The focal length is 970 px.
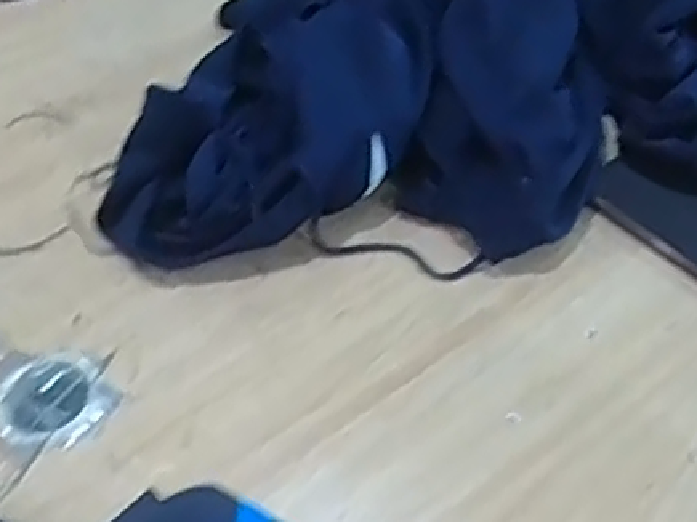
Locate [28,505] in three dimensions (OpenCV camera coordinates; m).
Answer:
(-0.183, 0.140, 0.580)

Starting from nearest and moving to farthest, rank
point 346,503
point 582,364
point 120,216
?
point 346,503 < point 582,364 < point 120,216

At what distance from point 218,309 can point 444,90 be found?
8.77 inches

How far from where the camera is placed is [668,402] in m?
0.597

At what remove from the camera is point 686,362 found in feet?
2.013

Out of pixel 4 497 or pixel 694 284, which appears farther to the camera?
pixel 694 284

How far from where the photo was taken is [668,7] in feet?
2.461

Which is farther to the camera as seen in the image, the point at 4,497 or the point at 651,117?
the point at 651,117

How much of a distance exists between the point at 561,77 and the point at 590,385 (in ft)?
0.737

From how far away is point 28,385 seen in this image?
2.080 feet

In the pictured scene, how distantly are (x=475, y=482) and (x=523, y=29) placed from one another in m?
0.327

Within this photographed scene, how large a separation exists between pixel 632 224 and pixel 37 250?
425mm

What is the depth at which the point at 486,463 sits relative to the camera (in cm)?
58.1

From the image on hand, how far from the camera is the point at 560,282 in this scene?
66.9 cm

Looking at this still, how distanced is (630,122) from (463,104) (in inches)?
5.45

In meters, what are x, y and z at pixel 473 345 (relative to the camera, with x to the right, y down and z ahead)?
(0.082, 0.055, 0.634)

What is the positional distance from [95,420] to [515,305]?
281 millimetres

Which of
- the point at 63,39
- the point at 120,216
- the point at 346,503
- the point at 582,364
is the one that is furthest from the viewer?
the point at 63,39

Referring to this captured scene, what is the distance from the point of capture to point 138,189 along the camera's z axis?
0.700 meters

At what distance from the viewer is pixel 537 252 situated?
0.659 m

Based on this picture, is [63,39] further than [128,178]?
Yes

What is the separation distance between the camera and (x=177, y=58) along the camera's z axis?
32.91 inches

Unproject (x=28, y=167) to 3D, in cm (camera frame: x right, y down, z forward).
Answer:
(-24.4, -7.2, 75.7)
